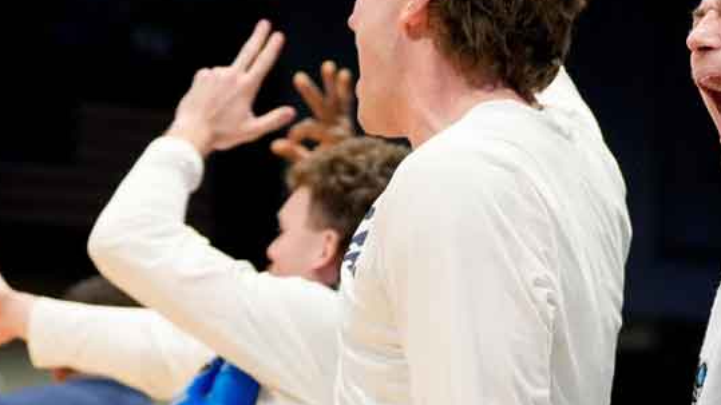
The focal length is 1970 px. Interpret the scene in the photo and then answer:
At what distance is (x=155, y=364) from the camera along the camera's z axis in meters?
3.39

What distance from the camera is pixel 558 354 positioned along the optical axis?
220 cm

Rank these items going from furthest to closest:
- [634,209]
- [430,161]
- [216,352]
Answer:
[634,209] → [216,352] → [430,161]

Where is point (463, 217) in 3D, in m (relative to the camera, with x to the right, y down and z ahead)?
(0.11, 0.02, 2.10)

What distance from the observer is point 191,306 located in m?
2.89

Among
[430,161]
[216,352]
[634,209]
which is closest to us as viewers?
[430,161]

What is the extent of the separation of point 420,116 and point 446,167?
0.28 m

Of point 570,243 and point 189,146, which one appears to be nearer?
point 570,243

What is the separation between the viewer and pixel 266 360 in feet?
9.43

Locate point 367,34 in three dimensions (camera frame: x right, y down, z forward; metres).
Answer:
(0.01, -0.21, 2.44)

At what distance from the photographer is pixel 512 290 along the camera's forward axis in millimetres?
2086

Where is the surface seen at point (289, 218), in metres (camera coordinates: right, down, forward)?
(-0.11, 0.03, 3.18)

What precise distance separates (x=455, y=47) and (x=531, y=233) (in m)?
0.34

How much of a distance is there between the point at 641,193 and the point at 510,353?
18.2 ft

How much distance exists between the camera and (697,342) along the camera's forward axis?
8.60 m

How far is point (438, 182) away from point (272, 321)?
2.65ft

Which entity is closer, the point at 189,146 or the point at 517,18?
the point at 517,18

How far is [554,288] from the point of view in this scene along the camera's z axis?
214 cm

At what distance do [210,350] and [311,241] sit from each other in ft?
1.20

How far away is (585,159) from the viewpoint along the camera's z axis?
2362 mm

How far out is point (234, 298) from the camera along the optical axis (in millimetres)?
2879

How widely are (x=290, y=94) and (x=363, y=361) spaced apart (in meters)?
6.31

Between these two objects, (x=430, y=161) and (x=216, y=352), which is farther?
(x=216, y=352)
